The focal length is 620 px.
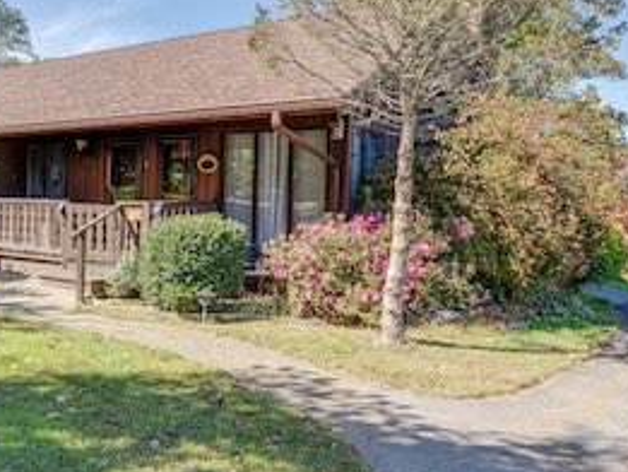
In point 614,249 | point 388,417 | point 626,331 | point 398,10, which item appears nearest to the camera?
point 388,417

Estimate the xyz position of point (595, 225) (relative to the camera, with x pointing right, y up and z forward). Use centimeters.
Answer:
(513, 28, 1305)

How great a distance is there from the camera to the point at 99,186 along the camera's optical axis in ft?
43.2

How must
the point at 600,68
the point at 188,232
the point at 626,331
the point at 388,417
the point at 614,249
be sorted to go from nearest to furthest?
the point at 388,417 < the point at 188,232 < the point at 626,331 < the point at 600,68 < the point at 614,249

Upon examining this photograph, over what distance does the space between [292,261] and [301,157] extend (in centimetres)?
239

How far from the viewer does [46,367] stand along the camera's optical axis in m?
5.85

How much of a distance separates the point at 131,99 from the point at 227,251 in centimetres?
455

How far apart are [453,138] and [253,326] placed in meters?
4.83

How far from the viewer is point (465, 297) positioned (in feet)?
33.2

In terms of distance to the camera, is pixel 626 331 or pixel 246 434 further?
pixel 626 331

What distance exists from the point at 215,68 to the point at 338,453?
31.8 feet

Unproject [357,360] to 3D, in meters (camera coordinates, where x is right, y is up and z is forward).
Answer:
(0.41, -1.37, 7.37)

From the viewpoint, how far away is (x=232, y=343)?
7.82 meters

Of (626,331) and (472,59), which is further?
(626,331)

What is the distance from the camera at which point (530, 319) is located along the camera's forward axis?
36.3ft

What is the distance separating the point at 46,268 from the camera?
38.0 ft

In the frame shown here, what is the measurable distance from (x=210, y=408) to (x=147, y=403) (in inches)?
20.5

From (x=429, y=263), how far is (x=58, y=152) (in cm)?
924

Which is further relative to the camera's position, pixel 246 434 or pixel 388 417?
pixel 388 417

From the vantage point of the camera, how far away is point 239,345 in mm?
7734

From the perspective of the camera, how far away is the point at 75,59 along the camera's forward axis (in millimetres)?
17663

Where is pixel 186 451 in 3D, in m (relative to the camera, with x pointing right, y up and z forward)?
(-0.90, -1.45, 4.27)

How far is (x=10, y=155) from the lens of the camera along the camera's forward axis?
14.5 m
